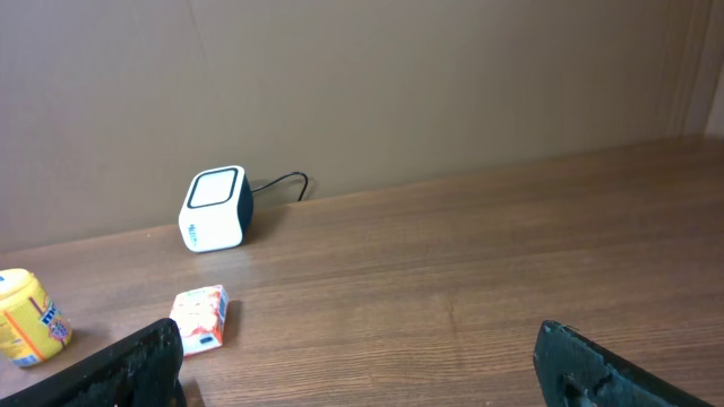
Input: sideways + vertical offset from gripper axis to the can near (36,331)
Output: 13.2 inches left and 8.2 inches down
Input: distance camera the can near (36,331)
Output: About 14.8 inches
